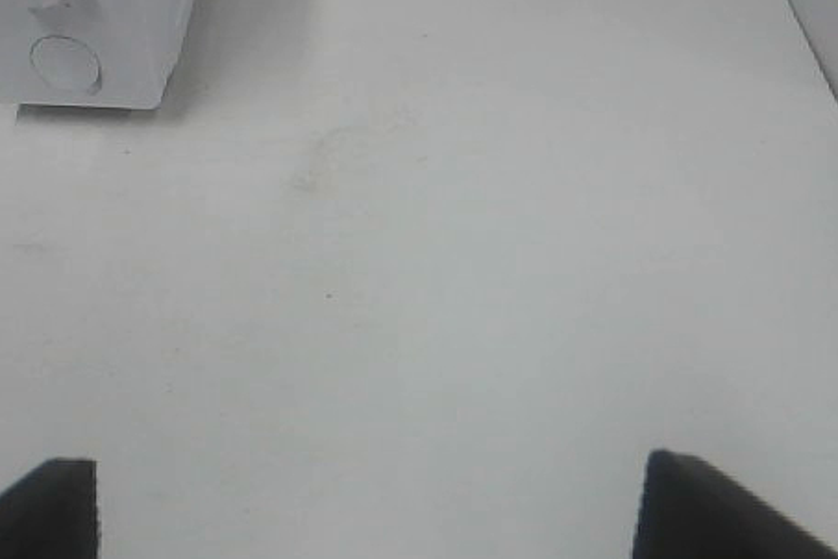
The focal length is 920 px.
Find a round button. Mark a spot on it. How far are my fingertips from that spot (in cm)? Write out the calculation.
Where the fingertips would meet: at (370, 523), depth ≈ 12.0 cm
Round button: at (65, 63), depth ≈ 48.7 cm
Ahead = object depth - fingertip depth = 48.7 - 12.0 = 36.7 cm
Right of the fingertips ≈ -15.9 cm
Down from the fingertips ≈ -14.6 cm
Distance = sqrt(ahead^2 + right^2 + down^2) = sqrt(36.7^2 + (-15.9)^2 + (-14.6)^2) = 42.6 cm
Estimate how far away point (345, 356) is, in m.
0.420
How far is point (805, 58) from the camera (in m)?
0.589
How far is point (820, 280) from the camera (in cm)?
46.2
